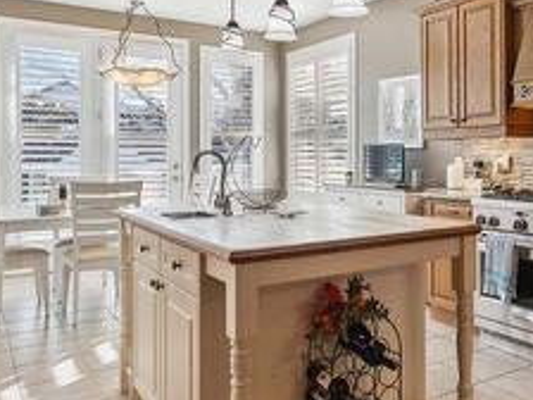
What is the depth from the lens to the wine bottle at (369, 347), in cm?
201.8
